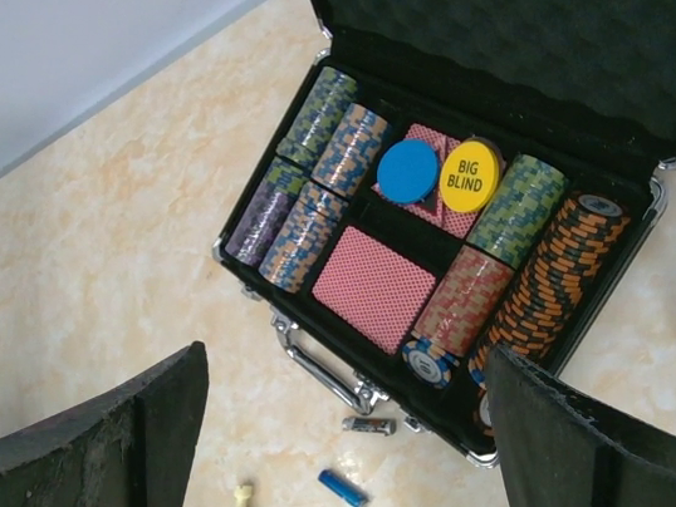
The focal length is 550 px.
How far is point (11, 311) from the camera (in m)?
0.687
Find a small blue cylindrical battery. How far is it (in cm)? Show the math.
Pixel: (342, 488)
Edge pixels: (322, 472), (365, 505)
Size in the image = sqrt((365 - 322)**2 + (505 - 472)**2) = 54 px
Real size ~ 4.2 cm
Depth = focal length * real size / size in the image = 550 * 4.2 / 54 = 42.8 cm
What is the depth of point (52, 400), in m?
0.618
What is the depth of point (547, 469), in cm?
10.1
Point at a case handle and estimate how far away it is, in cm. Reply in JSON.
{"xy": [361, 395], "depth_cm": 40.9}
